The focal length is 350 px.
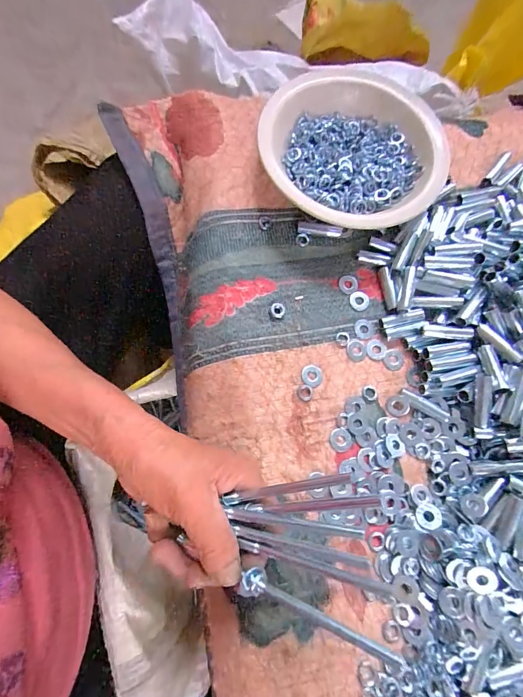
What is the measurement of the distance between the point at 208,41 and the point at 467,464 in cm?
79.1

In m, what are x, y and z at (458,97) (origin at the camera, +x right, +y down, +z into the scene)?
(0.317, -0.404, 0.563)

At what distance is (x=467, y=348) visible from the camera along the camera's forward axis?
0.999 ft

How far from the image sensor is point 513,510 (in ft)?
0.877

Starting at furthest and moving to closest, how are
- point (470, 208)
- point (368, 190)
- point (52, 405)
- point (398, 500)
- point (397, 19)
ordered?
point (397, 19)
point (470, 208)
point (368, 190)
point (398, 500)
point (52, 405)

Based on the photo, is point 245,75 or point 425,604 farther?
point 245,75

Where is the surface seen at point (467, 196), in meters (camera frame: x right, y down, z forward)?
(0.210, -0.155, 0.358)

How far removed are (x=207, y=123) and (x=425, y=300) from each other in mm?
274

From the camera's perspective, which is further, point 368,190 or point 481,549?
point 368,190

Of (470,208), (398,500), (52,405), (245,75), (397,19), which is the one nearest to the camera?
(52,405)

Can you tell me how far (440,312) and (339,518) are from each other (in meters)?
0.201

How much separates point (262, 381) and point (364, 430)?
0.315ft

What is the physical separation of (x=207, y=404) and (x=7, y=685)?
0.202 meters

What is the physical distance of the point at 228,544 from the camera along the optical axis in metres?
0.209

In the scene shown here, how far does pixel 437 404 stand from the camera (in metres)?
0.302

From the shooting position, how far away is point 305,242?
0.336m

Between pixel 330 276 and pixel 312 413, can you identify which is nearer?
pixel 312 413

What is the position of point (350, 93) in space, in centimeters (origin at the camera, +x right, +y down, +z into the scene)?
(8.5, -24.4, 33.5)

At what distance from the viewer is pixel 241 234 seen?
323 mm

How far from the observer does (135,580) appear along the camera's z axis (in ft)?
1.198

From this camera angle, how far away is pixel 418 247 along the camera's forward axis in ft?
1.069

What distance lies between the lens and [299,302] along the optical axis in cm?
32.4

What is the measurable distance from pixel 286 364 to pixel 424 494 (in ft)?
0.509
